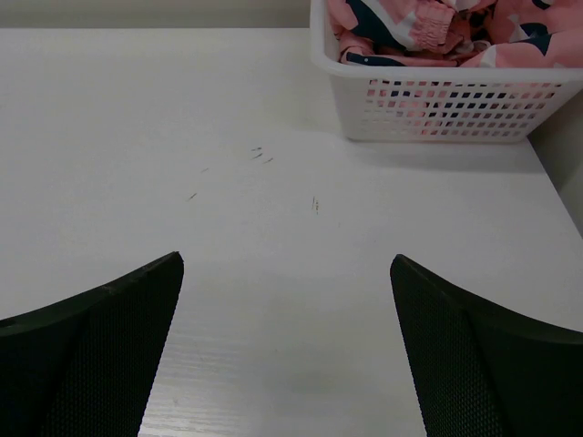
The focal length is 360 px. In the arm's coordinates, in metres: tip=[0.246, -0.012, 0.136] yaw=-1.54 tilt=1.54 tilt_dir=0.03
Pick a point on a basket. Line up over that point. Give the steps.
Basket: pixel (437, 109)
Where the gripper would land: (297, 357)
Offset right in the picture ≈ 0.129 m
Offset up in the picture ≈ 0.206 m
Picture right, in the arm's axes = (cos(yaw), sin(yaw)) = (cos(-1.54), sin(-1.54)) = (0.031, -1.000)
Picture up, in the arm's axes = (-sin(yaw), cos(yaw)) = (1.000, 0.031)
Move = offset right × picture right + offset up × picture up = 0.129 × (0.031, -1.000) + 0.206 × (1.000, 0.031) = (0.210, -0.123) m
Goal = tip + move = (0.246, -0.012) + (0.210, -0.123) = (0.456, -0.135) m
Length of the move = √(0.210² + (-0.123)²) = 0.243 m
Lined up to begin with (within 0.02 m)? 0.243 ≥ 0.02, so no
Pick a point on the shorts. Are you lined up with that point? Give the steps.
Shorts: pixel (428, 26)
Where the gripper would land: (297, 357)
Offset right in the picture ≈ 0.133 m
Offset up in the picture ≈ 0.300 m
Picture right, in the arm's axes = (cos(yaw), sin(yaw)) = (cos(-1.54), sin(-1.54)) = (0.031, -1.000)
Picture up, in the arm's axes = (-sin(yaw), cos(yaw)) = (1.000, 0.031)
Move = offset right × picture right + offset up × picture up = 0.133 × (0.031, -1.000) + 0.300 × (1.000, 0.031) = (0.304, -0.124) m
Goal = tip + move = (0.246, -0.012) + (0.304, -0.124) = (0.550, -0.136) m
Length of the move = √(0.304² + (-0.124)²) = 0.328 m
Lined up (within 0.02 m)? 0.328 ≥ 0.02, so no
